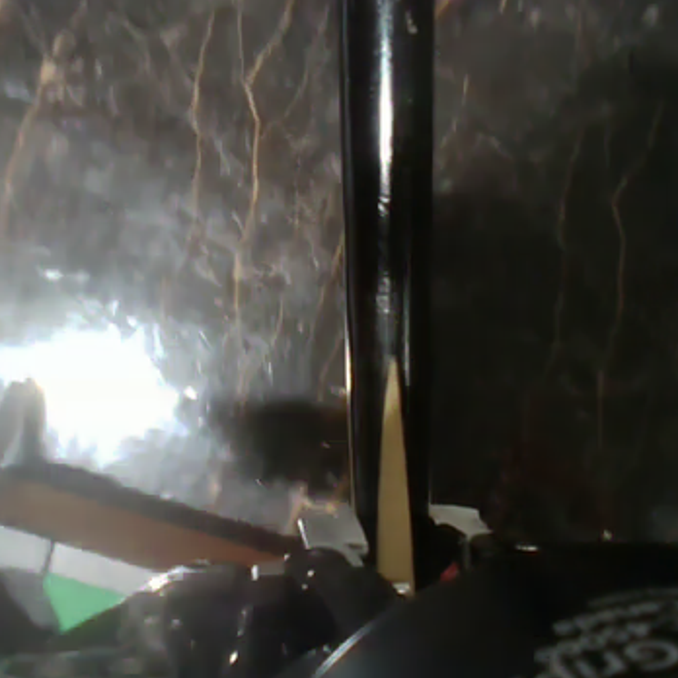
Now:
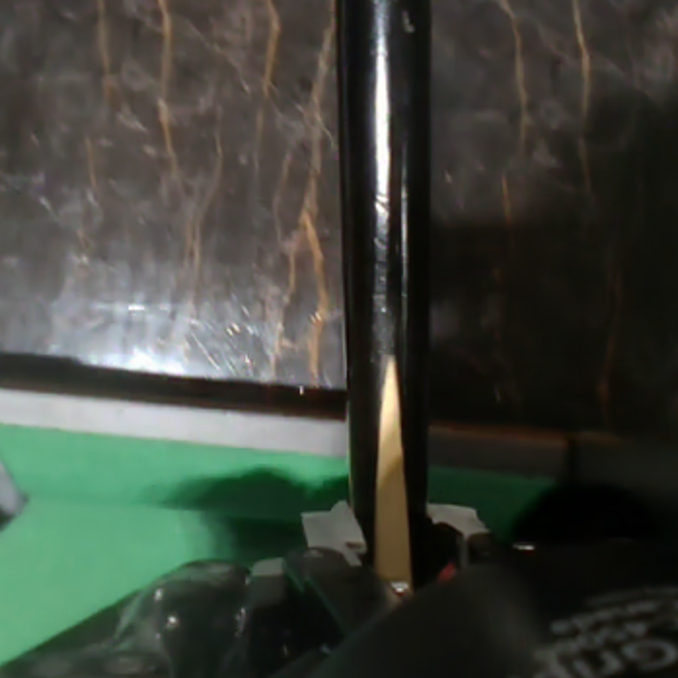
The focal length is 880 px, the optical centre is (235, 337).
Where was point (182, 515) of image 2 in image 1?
out of view
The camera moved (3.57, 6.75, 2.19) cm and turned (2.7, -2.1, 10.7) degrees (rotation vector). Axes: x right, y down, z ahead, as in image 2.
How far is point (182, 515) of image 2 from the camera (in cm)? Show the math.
In image 1: out of view, so can't triangulate
Depth ~ 25.3 cm
